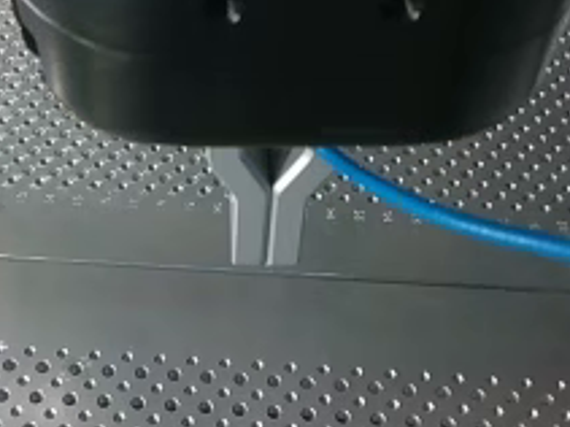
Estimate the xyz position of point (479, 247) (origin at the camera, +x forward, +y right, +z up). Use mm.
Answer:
(573, 131, -23)

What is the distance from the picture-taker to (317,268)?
0.549 m

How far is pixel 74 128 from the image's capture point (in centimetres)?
61.3

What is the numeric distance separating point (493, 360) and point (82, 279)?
262 mm

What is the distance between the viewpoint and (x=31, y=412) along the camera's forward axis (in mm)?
463

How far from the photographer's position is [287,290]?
1.756 ft

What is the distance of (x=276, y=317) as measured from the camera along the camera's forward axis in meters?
0.521

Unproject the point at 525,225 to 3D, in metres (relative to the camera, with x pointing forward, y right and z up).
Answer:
(0.591, 0.165, -0.008)

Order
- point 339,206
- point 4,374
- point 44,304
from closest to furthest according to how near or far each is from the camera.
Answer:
point 4,374
point 44,304
point 339,206

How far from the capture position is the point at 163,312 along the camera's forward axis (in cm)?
51.5

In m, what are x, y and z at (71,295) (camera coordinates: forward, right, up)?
(0.517, -0.137, -0.053)

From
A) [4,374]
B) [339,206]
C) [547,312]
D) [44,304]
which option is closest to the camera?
[4,374]

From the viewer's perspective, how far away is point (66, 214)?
559 millimetres

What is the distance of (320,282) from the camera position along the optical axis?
54.2 cm

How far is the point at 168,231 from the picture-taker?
0.558m

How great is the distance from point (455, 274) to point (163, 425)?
21.8 centimetres

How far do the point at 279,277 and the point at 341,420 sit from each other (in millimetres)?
106

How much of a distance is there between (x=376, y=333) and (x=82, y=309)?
0.186m

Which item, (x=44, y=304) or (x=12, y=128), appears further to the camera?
(x=12, y=128)

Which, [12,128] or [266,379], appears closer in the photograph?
[266,379]

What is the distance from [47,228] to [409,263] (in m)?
0.246

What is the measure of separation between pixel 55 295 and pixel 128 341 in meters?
0.060
